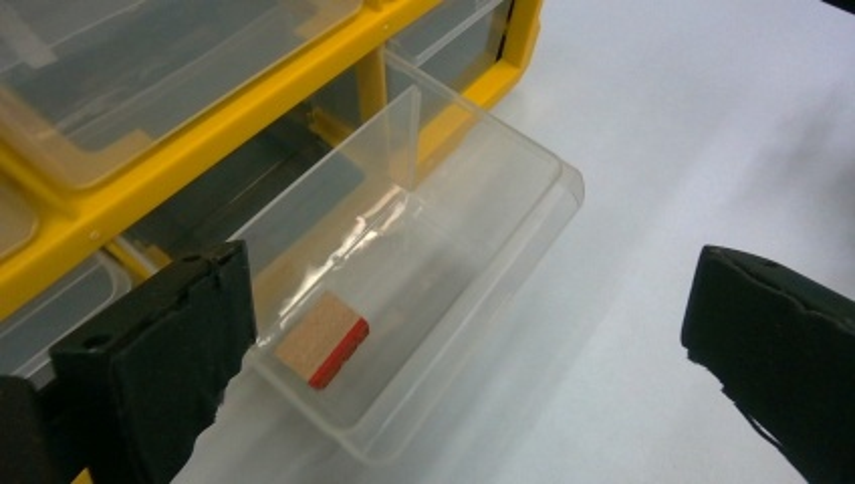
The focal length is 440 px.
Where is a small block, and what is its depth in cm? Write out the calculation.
Position in the image: (325, 337)
Edges: (296, 372), (349, 307)
Size in the image = sqrt((349 - 296)^2 + (372 - 307)^2) = 84 px
Actual size ≈ 3.5 cm
Depth = focal length * actual size / size in the image = 440 * 3.5 / 84 = 18.3 cm
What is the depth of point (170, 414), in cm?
6.4
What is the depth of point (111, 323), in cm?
6.0
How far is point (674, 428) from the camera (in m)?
0.214
